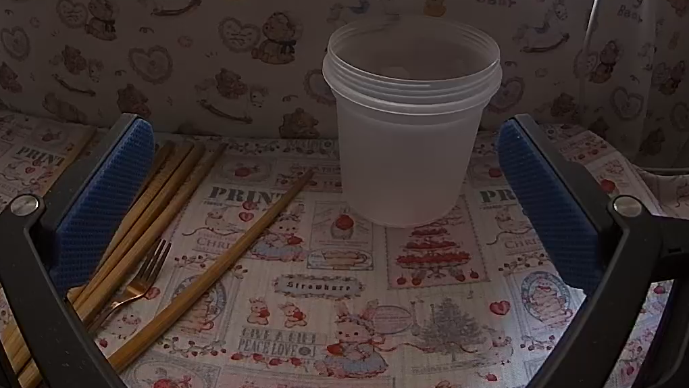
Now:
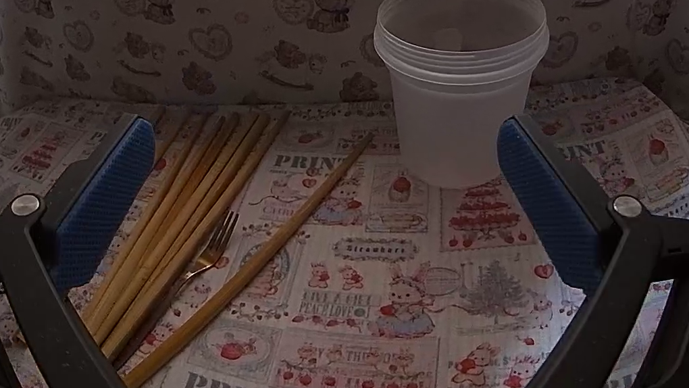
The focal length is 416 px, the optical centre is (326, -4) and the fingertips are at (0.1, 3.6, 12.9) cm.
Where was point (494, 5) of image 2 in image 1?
[445, 43]
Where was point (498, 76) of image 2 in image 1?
[452, 108]
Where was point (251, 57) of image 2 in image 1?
[190, 83]
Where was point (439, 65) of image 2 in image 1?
[392, 93]
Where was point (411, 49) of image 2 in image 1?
[363, 76]
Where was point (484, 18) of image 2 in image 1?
[435, 55]
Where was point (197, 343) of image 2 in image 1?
[126, 377]
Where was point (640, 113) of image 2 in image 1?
[587, 156]
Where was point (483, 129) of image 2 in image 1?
[436, 162]
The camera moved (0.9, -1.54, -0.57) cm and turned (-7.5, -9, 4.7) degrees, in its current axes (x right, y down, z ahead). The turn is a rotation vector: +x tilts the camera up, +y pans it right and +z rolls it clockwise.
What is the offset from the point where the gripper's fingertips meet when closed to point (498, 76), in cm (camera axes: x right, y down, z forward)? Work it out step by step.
Match in image 1: (452, 108)
Lens distortion: large, but it has little effect on this depth
Corrected for the turn = (452, 108) rotated by (7.5, 9, -4.7) degrees = (530, 43)
Disparity in y = 43 - 76 = -33 px
Pixels from centre = 43 - (-4) = 47 px
Depth = (focal length * move down - pixels from centre * move ahead) / disparity = (416 * (-1.54) - 47 * (-0.57)) / (-33) = (-640.64 - (-26.79)) / (-33) = -613.85 / (-33) = 18.6 cm
Right of the camera ≈ 8.3 cm
Down from the camera ≈ 3.9 cm
Offset = (right, down, depth) - fingertips = (8.3, 3.9, 18.6) - (0.1, 3.6, 12.9) = (8.2, 0.3, 5.7) cm
Between the fingers? no
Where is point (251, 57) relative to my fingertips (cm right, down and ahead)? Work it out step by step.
Match in image 1: (190, 83)
Lens distortion: too large to triangulate
Depth ≈ 31.3 cm
Right of the camera ≈ -5.8 cm
Down from the camera ≈ 4.6 cm
Offset = (right, down, depth) - fingertips = (-5.8, 4.6, 31.3) - (0.1, 3.6, 12.9) = (-5.9, 1.0, 18.4) cm
Between the fingers? no
